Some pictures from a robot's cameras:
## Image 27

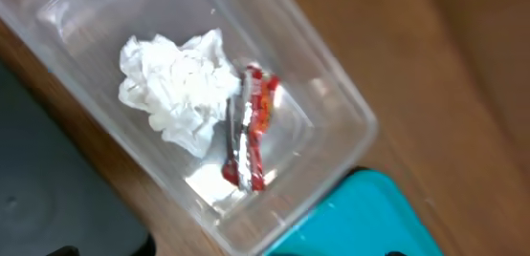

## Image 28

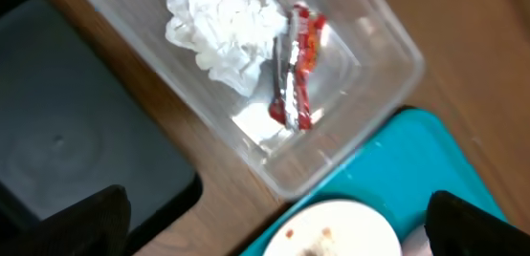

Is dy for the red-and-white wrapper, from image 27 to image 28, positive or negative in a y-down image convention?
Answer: negative
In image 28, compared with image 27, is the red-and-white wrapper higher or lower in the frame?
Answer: higher
